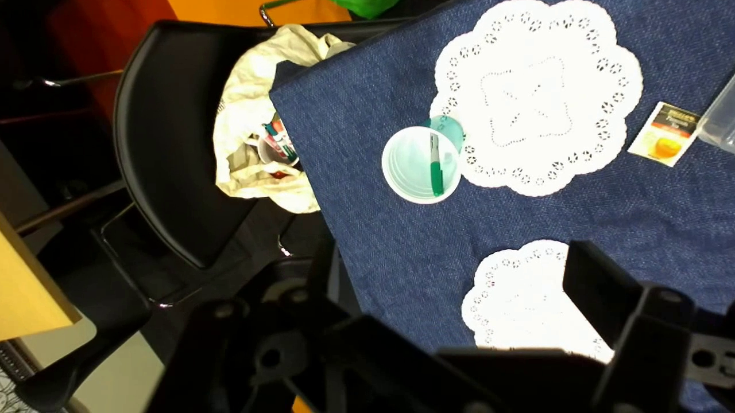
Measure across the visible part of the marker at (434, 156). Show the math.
Actual span ≈ 7.9 cm
Opposite edges: (433, 134), (438, 196)
Span in the image = √((438 − 433)² + (196 − 134)²) = 62 px
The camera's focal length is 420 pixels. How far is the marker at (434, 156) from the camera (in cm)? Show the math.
Distance from the camera = focal length × actual span ÷ span in the image = 420 × 7.9 ÷ 62 = 53.5 cm
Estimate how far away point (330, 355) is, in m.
0.09
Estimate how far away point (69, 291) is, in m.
1.41
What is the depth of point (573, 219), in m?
0.58
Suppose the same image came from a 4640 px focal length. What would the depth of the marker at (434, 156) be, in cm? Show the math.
Distance from the camera = focal length × actual span ÷ span in the image = 4640 × 7.9 ÷ 62 = 591.2 cm
